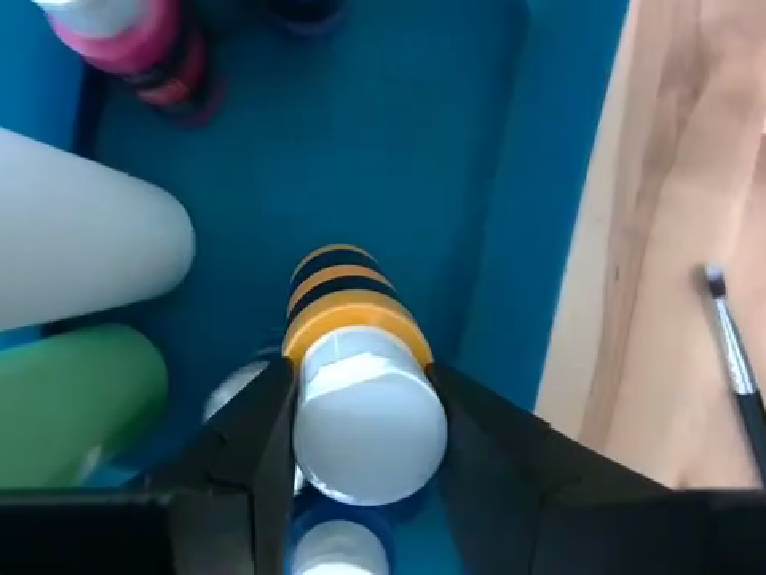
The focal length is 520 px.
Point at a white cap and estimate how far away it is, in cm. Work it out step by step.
Location: (371, 420)
Opposite edges: (359, 505), (384, 331)
Size in pixels = √((384 − 359)² + (505 − 331)²) = 176 px
Physical size ≈ 3.2 cm
Depth = focal length × physical size ÷ size in pixels = 520 × 3.2 ÷ 176 = 9.5 cm
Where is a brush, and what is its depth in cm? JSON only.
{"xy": [736, 360], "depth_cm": 20.7}
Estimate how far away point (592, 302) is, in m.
0.214
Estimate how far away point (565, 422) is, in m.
0.217
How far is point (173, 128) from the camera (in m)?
0.216
